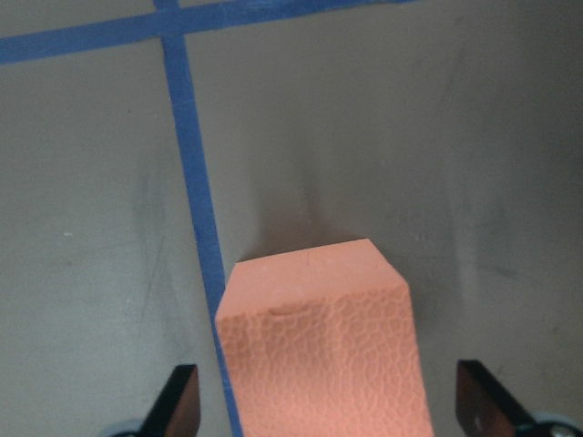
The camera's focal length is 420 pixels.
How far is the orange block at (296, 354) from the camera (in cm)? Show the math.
Actual size ≈ 5.9 cm
Opposite edges: (227, 366), (414, 335)
Size in pixels = √((414 − 227)² + (366 − 335)²) = 190 px
Distance from the camera = focal length × actual size ÷ size in pixels = 420 × 5.9 ÷ 190 = 13.0 cm
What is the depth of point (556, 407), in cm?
20.3
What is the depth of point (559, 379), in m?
0.200
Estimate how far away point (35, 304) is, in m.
0.191
